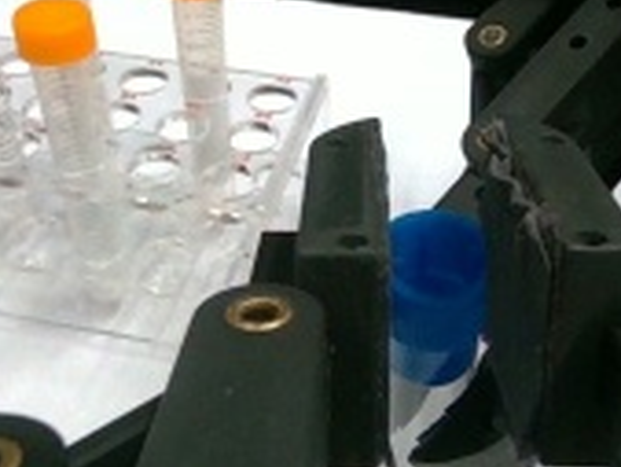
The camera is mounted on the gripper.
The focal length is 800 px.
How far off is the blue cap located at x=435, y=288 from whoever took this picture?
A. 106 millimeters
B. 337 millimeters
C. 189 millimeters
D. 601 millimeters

A. 106 millimeters

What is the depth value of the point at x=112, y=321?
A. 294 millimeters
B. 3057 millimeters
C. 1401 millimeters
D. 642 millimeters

A. 294 millimeters

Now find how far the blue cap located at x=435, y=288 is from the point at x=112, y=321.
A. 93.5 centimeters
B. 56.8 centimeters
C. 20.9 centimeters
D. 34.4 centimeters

C. 20.9 centimeters

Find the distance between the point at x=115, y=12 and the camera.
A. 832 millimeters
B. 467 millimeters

B. 467 millimeters

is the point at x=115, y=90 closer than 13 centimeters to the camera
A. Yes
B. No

B. No

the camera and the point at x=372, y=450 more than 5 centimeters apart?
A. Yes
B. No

A. Yes

